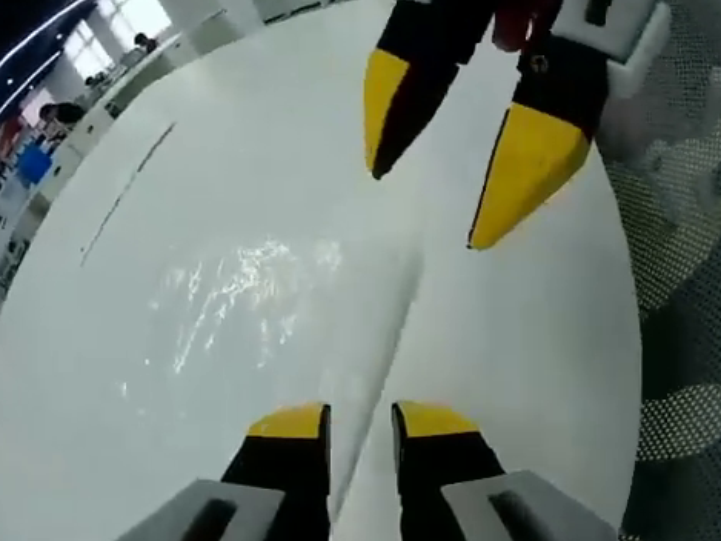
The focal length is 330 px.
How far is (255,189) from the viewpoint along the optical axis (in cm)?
27.1

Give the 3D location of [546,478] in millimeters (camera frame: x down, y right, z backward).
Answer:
(97, 85, -108)

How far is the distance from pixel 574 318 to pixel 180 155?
0.46m

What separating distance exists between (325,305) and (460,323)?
0.08 m

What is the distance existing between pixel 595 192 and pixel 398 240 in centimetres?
13.9

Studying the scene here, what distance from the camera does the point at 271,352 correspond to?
185 millimetres

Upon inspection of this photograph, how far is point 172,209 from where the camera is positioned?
30.6cm

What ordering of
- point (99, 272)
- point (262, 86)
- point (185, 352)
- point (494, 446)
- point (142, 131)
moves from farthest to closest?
point (142, 131), point (262, 86), point (99, 272), point (185, 352), point (494, 446)

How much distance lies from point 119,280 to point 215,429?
22.3cm

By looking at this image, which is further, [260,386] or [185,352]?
[185,352]

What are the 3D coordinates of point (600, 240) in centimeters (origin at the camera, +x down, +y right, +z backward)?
(-1.6, 14.3, -15.4)

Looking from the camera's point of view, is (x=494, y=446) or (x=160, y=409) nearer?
(x=494, y=446)

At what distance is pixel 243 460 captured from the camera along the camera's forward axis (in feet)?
0.24

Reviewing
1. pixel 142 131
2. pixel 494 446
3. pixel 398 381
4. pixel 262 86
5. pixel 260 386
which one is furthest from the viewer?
pixel 142 131

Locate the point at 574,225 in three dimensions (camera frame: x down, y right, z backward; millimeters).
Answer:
(-26, 130, -164)

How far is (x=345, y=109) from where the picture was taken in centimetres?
29.4

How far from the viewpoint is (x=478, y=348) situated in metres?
0.15

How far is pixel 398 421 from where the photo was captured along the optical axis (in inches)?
3.75

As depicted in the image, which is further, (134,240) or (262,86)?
(262,86)

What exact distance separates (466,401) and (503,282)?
0.07 metres

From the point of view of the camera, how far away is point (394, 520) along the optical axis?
0.12m

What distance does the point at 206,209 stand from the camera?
28.2 cm

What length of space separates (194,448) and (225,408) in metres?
0.04
